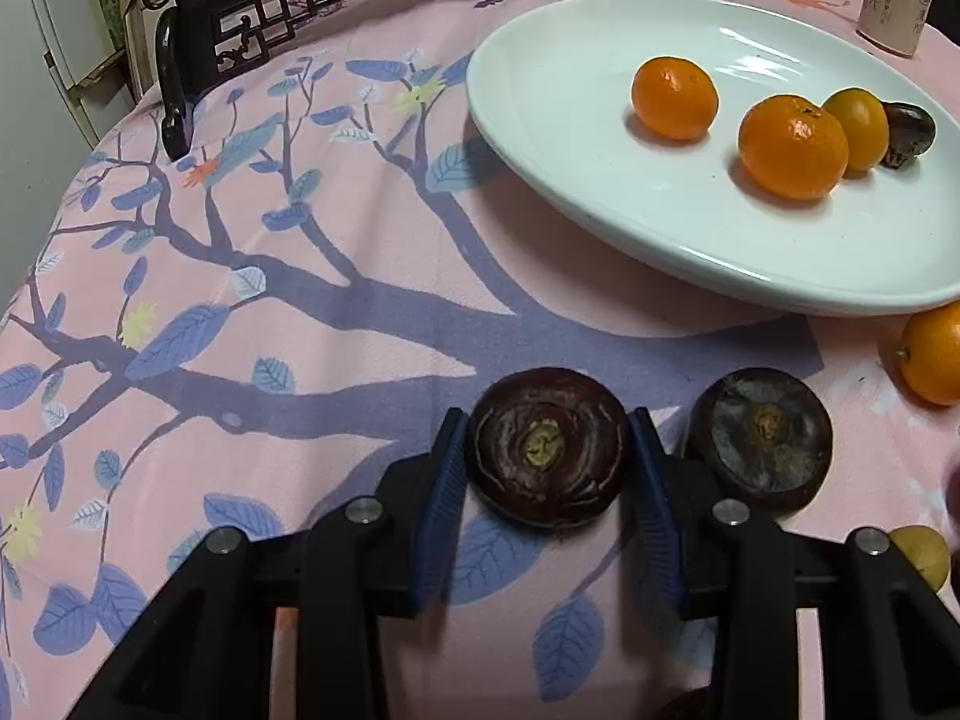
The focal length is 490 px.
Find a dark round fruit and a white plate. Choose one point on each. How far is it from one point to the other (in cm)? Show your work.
Dark round fruit: pixel (547, 435), depth ≈ 10.8 cm
White plate: pixel (910, 239), depth ≈ 16.3 cm
Difference in the image plane ≈ 16.5 cm
Depth difference = 16.3 - 10.8 = 5.5 cm
Straight-line distance = sqrt(difference in the image plane^2 + depth difference^2) = sqrt(16.5^2 + 5.5^2) = 17.4 cm
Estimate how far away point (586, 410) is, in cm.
11.1
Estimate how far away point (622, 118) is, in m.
0.21
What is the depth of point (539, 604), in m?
0.10
